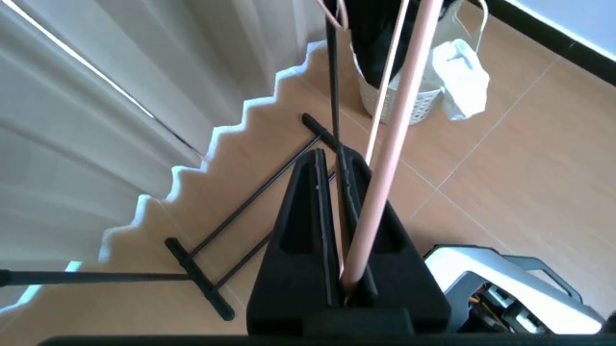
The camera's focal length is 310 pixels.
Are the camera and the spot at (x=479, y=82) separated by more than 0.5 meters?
yes
